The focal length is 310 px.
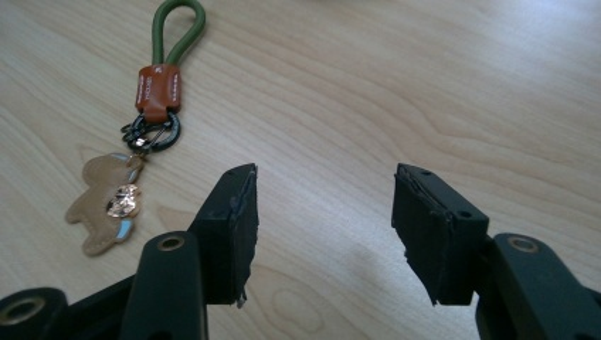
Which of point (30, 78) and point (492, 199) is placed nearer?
point (492, 199)

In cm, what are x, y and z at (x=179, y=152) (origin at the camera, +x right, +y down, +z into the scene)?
(-7.1, -1.0, 18.0)

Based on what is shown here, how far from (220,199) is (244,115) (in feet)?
0.387

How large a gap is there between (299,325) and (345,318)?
0.020 metres

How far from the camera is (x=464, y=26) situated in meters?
0.207

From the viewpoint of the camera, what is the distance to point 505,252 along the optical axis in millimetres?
63

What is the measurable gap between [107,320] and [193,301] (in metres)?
0.022

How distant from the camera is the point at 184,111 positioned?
19.3cm

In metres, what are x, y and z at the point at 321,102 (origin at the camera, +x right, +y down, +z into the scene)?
(0.013, -0.041, 0.188)

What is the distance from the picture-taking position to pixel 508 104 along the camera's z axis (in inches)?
6.98

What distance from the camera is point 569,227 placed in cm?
14.5

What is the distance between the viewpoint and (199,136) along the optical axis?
184mm

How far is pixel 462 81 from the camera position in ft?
0.613

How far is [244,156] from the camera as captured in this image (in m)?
0.176

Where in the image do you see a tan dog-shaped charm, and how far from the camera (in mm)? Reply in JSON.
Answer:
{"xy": [107, 200], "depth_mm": 169}

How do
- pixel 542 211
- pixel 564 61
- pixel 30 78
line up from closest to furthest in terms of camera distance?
pixel 542 211 < pixel 564 61 < pixel 30 78

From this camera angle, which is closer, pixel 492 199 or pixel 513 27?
pixel 492 199

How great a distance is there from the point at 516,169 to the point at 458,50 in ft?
0.284
